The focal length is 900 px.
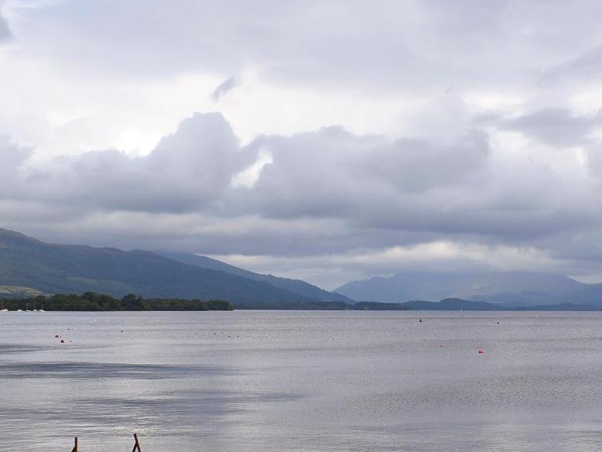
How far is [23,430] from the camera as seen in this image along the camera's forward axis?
60760 millimetres

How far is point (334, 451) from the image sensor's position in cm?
5351

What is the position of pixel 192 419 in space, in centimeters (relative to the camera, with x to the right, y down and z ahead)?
(-856, 1530, 6945)

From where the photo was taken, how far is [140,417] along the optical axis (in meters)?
70.4

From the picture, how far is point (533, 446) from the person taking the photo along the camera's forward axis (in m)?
56.5

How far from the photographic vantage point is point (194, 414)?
239ft

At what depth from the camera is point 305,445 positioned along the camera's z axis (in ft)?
185

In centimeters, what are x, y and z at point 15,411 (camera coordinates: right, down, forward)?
(-2350, 1531, 7185)

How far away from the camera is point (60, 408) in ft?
248

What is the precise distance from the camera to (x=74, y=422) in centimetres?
6632

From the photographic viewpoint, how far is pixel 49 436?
191ft
